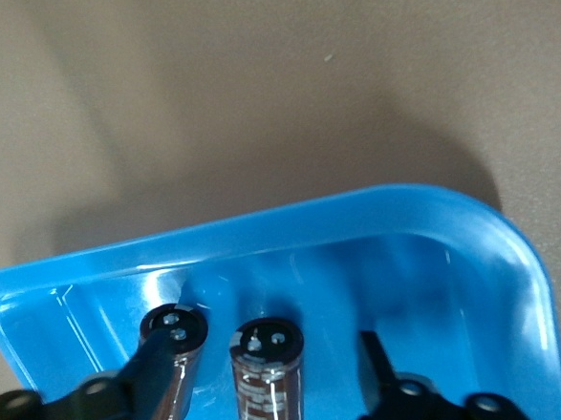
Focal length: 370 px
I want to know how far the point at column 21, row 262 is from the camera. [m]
~0.222 m

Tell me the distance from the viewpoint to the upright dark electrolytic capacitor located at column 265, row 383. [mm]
~137 mm

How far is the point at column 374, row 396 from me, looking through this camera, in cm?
~12.0 cm

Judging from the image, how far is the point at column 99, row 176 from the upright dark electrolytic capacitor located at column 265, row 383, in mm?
~118 mm

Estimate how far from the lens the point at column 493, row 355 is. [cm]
~11.9 cm

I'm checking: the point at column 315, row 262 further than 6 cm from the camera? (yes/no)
yes

